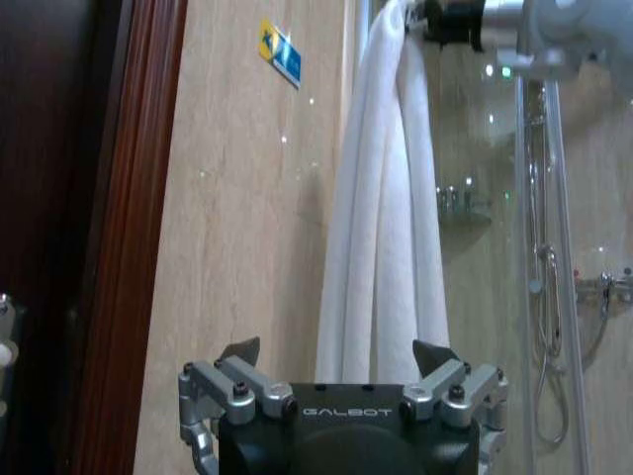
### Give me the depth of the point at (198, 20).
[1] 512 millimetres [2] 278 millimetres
[1]

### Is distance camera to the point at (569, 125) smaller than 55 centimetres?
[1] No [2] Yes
[1]

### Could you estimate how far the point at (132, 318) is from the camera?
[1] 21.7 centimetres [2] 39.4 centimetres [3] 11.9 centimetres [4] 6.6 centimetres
[2]

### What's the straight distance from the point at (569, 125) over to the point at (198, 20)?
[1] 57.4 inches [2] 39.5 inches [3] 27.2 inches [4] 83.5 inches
[1]

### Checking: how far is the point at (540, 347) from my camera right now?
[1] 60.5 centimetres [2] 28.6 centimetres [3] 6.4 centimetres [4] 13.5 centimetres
[1]

